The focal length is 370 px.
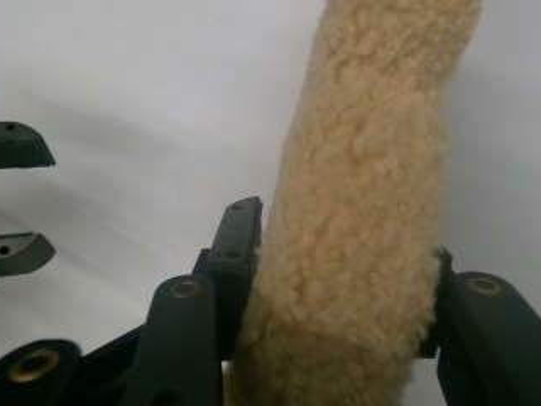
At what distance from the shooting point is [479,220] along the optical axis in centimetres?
16.8

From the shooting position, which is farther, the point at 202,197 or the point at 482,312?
the point at 202,197

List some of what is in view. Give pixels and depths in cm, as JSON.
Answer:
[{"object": "fleece", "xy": [362, 170], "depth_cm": 6.8}]

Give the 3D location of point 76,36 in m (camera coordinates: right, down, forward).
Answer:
(-0.133, -0.115, 0.256)

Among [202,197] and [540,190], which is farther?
[202,197]

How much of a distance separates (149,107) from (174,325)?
193 mm

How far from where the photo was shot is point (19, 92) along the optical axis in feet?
0.85

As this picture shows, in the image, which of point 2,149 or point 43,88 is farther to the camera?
point 43,88

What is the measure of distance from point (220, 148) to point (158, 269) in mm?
77

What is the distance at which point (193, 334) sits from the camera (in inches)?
2.42

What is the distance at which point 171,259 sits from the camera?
8.13 inches

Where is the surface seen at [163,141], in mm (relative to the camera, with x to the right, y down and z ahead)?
(-64, -37, 222)

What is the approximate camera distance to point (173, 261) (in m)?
0.21

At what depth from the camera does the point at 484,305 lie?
0.213 feet

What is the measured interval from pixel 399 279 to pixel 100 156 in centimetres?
21.6

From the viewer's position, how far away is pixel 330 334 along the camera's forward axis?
2.54 inches

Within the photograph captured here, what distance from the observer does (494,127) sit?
0.17 meters

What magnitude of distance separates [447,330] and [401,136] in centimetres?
3.8
